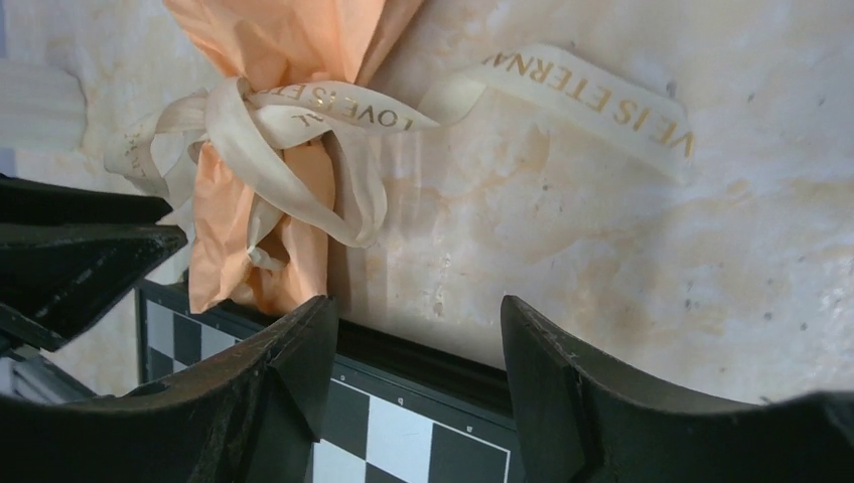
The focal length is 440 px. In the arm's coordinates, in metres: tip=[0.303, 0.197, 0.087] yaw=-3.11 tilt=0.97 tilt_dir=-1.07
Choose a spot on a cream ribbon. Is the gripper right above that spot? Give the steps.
Cream ribbon: pixel (253, 125)
Going straight down, the gripper lands at: (500, 282)
Offset right in the picture ≈ -0.091 m
Offset up in the picture ≈ 0.072 m
Picture right, in the arm's axes = (cos(yaw), sin(yaw)) = (cos(-3.11), sin(-3.11)) = (-1.000, -0.032)
Picture up, in the arm's axes = (-sin(yaw), cos(yaw)) = (0.032, -1.000)
Move = offset right × picture right + offset up × picture up = -0.091 × (-1.000, -0.032) + 0.072 × (0.032, -1.000) = (0.093, -0.069) m
New position = tip + move = (0.303, 0.197) + (0.093, -0.069) = (0.396, 0.128) m
Distance to move = √(0.093² + (-0.069)²) = 0.116 m
Lined up (within 0.02 m)? 0.116 ≥ 0.02, so no
